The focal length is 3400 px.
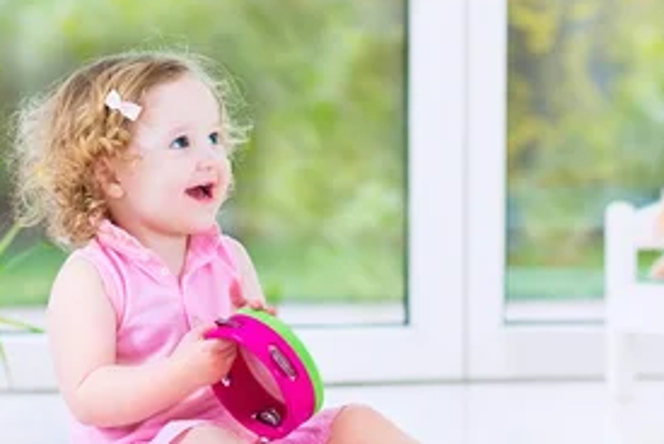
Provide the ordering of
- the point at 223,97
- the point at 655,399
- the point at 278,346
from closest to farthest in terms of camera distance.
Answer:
the point at 278,346
the point at 223,97
the point at 655,399

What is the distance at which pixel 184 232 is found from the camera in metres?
3.33

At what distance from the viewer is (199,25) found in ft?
19.6

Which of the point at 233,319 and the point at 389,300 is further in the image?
the point at 389,300

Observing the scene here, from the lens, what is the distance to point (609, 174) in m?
6.16

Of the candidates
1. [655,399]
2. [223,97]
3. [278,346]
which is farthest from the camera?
[655,399]

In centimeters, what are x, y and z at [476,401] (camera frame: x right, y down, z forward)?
(23, 29, 546)

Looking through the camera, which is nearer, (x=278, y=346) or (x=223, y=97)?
(x=278, y=346)

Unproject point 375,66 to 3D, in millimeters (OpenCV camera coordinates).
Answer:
(77, -278, 6052)

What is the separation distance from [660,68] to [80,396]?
125 inches

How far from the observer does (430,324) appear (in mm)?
5976

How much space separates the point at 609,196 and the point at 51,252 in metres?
1.03

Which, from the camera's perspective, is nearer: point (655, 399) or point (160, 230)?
point (160, 230)

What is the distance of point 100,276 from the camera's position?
3.23 m

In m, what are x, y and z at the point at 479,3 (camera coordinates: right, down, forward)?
(0.26, -0.38, 5.95)

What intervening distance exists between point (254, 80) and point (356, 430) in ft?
9.48

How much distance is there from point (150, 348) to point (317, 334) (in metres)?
2.64

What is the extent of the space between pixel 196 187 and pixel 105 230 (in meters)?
0.10

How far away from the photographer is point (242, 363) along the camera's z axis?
10.2ft

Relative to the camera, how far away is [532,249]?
20.1ft

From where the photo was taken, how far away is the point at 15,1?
5849 millimetres

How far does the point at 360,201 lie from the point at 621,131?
498 mm

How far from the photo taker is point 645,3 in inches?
242
